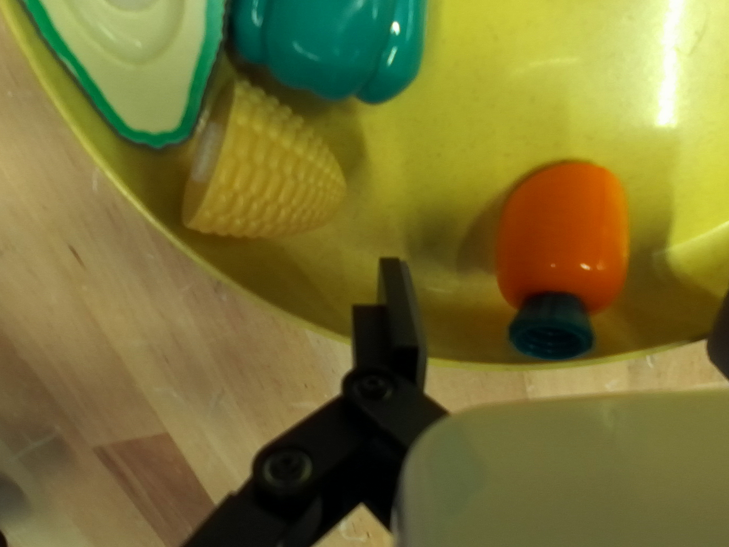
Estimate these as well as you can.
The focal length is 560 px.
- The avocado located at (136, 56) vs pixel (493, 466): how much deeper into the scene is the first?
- The gap is 5.4 cm.
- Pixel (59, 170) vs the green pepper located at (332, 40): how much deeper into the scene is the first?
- The gap is 4.3 cm.
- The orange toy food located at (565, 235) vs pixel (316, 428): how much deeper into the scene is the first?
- The gap is 4.8 cm.
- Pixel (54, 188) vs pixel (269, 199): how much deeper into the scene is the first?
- The gap is 3.5 cm.
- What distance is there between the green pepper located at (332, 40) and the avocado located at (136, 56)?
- Straight line: 4.5 cm.
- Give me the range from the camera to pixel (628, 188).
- Its depth is about 16.4 cm.
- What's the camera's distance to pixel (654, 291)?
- 17.5 cm, roughly.
